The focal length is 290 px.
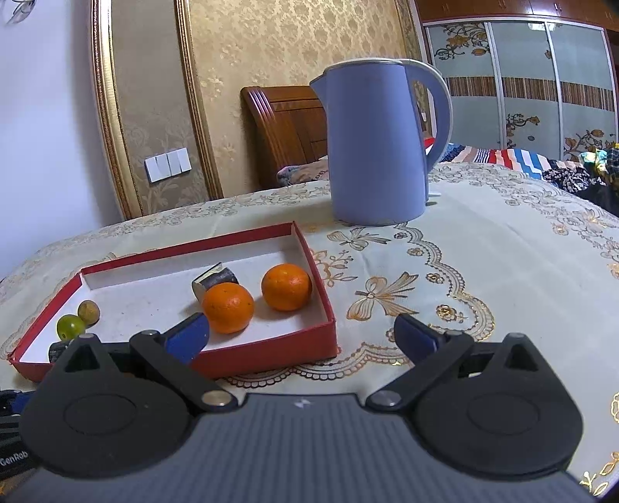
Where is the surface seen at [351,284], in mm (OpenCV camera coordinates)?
(47, 36, 272)

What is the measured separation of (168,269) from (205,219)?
210 millimetres

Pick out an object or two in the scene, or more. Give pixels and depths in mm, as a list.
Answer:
- blue kettle (377,143): 356 mm
- oranges (228,308): 215 mm
- embroidered tablecloth (484,252): 277 mm

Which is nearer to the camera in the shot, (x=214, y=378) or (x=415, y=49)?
(x=214, y=378)

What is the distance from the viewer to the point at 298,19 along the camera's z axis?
50.37 inches

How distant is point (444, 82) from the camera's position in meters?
0.339

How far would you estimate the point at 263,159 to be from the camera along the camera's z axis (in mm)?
1259

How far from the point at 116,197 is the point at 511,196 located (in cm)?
112.1

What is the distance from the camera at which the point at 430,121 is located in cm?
253.0

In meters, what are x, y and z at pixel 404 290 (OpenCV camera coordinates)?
(0.092, 0.040, 0.247)

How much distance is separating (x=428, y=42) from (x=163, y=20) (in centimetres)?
315.1

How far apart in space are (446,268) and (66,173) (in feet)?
3.735

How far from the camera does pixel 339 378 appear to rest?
0.175 meters

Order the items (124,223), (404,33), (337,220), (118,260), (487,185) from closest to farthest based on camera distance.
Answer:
(118,260)
(337,220)
(487,185)
(124,223)
(404,33)

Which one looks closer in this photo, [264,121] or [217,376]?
[217,376]

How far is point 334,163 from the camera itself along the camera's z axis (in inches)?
16.11

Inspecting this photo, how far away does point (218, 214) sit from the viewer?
55.8 cm

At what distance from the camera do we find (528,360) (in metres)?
0.061
